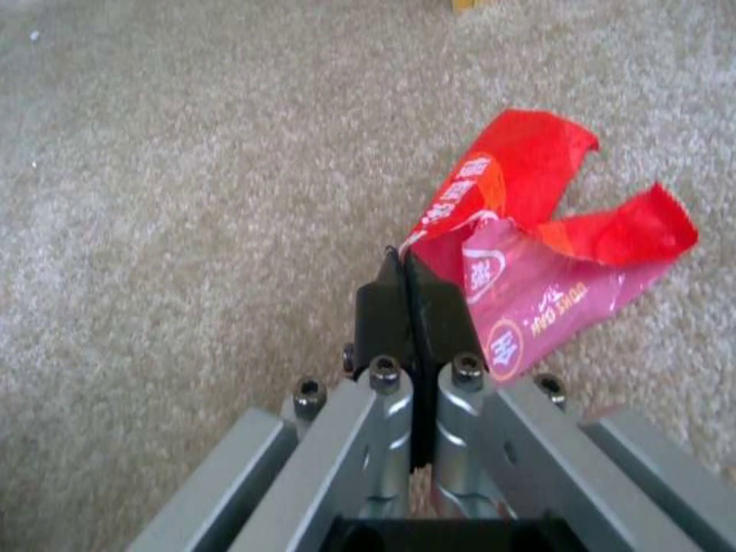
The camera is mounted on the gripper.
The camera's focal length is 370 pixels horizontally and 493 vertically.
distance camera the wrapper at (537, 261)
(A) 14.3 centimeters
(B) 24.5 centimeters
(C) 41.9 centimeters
(A) 14.3 centimeters
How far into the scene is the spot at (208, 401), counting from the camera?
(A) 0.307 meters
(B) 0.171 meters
(B) 0.171 meters
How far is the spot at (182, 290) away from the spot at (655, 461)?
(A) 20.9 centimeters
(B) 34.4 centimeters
(A) 20.9 centimeters
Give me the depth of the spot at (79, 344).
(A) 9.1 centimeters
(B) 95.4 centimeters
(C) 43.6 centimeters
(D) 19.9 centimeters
(D) 19.9 centimeters
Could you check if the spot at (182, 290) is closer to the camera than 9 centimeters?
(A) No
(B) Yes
(A) No
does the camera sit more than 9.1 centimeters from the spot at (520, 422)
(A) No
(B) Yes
(A) No
